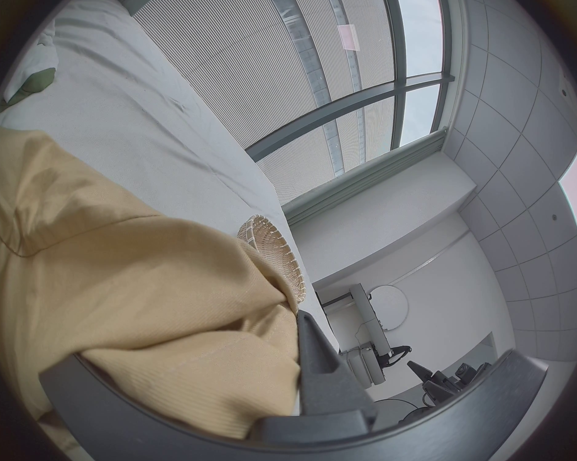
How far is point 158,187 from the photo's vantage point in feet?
0.76

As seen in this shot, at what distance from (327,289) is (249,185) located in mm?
2015

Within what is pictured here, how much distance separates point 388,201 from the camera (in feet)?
5.77

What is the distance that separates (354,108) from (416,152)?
125.3 centimetres

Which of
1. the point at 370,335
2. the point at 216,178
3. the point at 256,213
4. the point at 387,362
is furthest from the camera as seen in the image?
the point at 370,335

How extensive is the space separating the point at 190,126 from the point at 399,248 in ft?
8.69

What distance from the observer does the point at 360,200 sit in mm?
1882

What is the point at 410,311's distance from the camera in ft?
5.81

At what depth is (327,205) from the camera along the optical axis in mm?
1901

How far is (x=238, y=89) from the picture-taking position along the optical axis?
82.4cm

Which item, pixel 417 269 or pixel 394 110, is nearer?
pixel 394 110

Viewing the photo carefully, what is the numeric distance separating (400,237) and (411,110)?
1.47 metres

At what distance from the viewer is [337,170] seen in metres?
1.67

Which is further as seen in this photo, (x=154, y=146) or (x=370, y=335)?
(x=370, y=335)

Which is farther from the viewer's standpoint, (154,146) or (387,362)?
(387,362)

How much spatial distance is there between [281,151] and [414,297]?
2.56 meters

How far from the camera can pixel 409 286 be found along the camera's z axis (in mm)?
1888

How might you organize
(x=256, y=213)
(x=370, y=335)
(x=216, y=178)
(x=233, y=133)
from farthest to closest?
(x=370, y=335)
(x=233, y=133)
(x=256, y=213)
(x=216, y=178)

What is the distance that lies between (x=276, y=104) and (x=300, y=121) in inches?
9.32

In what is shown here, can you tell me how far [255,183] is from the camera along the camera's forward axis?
0.90 metres

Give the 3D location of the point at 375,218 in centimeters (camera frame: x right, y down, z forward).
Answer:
(103.5, -14.9, 175.2)

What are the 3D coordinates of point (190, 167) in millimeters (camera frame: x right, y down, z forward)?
(-252, -164, 354)

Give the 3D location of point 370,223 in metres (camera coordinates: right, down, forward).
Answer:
(0.975, -0.086, 1.752)
